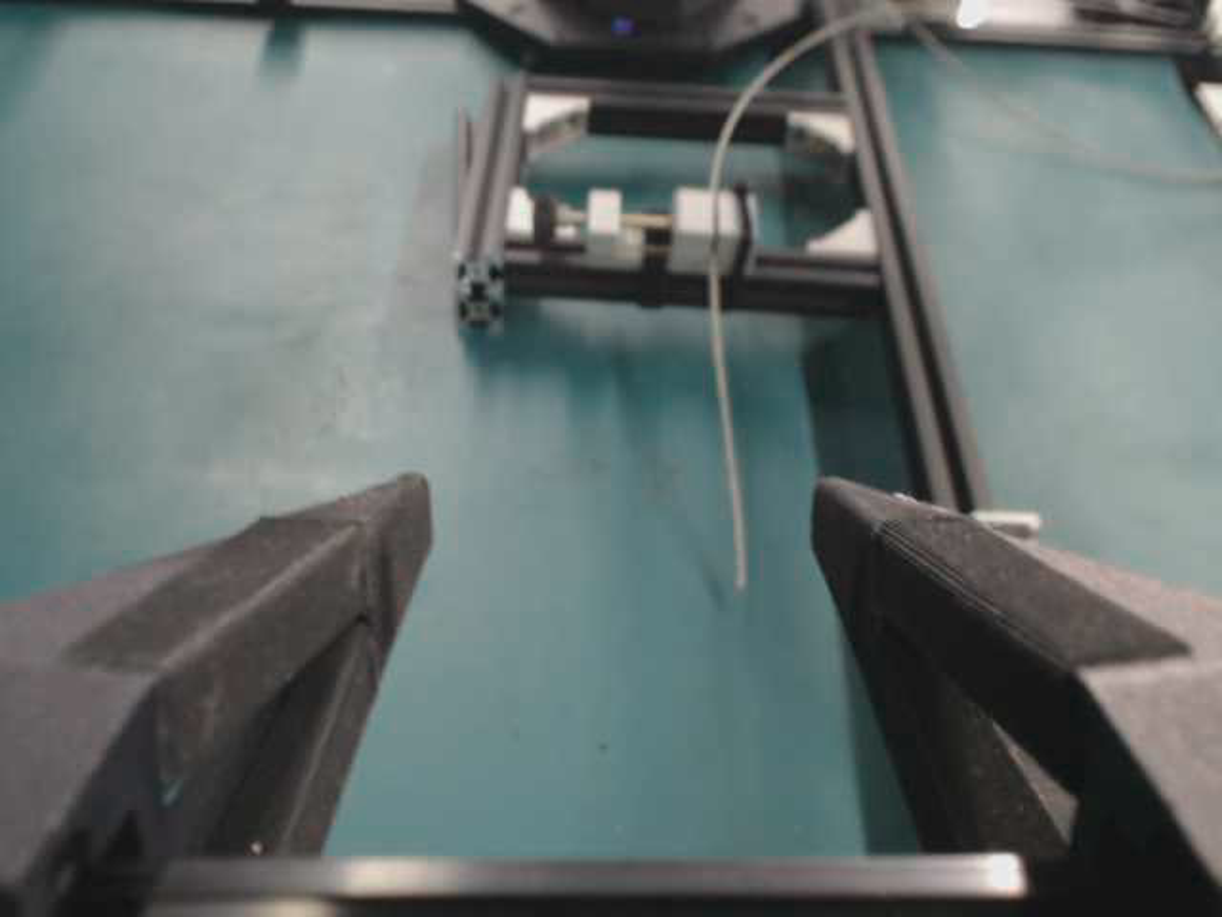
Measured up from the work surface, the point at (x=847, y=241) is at 1 inch.
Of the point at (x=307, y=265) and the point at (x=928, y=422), the point at (x=307, y=265) is lower.
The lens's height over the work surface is 12 inches.
